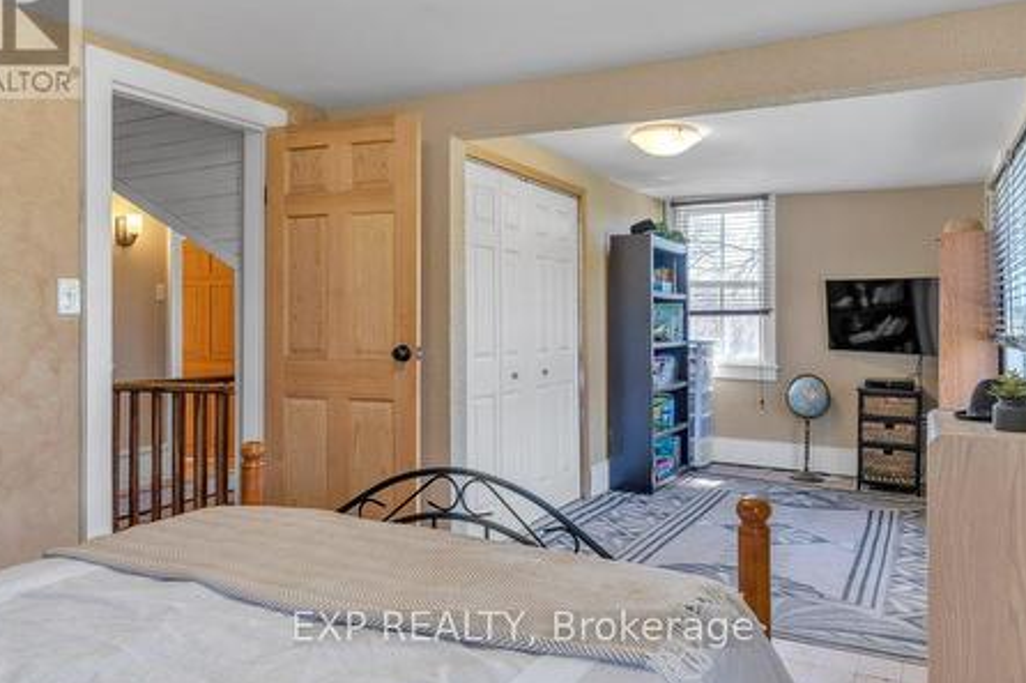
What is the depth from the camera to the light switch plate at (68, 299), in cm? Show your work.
Edges: (68, 277), (68, 316)
Real span across the line of sight ≈ 14.1 cm
Apparent span = 316 - 277 = 39 px
Focal length ≈ 760 px
Depth = focal length * real span / apparent span = 760 * 14.1 / 39 = 274.8 cm
